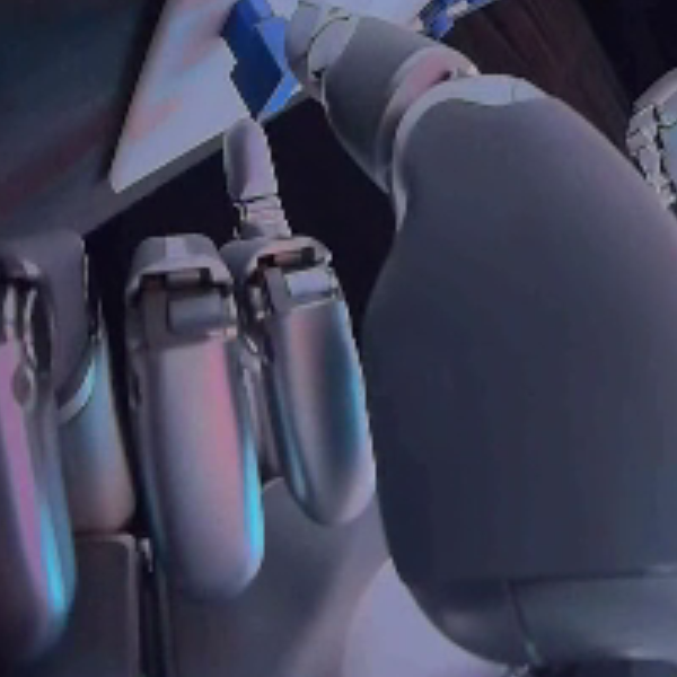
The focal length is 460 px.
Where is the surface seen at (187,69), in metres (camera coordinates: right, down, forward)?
(-0.050, -0.067, 0.132)

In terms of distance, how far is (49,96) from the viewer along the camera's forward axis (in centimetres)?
10.0

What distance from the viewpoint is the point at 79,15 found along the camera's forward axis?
0.275 feet

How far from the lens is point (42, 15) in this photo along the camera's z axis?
0.075 metres

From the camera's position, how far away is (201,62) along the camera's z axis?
13.5cm

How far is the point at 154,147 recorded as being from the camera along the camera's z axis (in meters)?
0.168

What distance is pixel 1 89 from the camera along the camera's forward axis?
8.4 centimetres

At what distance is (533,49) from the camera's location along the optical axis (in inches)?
58.71

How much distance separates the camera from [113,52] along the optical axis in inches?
4.15

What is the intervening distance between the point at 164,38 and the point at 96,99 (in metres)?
0.029

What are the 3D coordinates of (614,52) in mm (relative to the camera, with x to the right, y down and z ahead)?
(1715, -1346, 2245)

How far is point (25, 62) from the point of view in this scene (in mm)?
83

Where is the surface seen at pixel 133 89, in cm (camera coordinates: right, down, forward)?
(-6.7, -6.0, 12.9)
